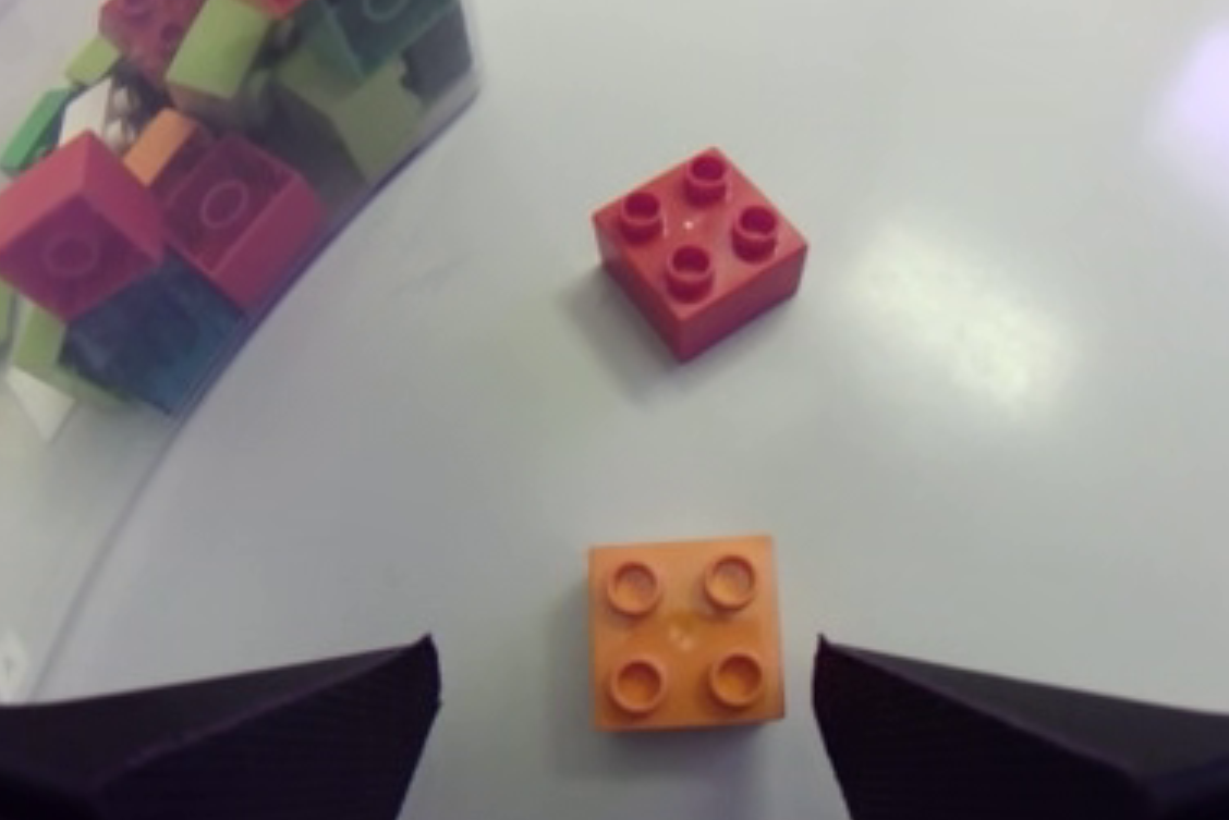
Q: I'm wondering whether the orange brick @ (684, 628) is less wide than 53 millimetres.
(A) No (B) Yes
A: B
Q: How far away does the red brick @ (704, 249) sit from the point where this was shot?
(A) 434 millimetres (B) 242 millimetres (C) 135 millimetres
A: C
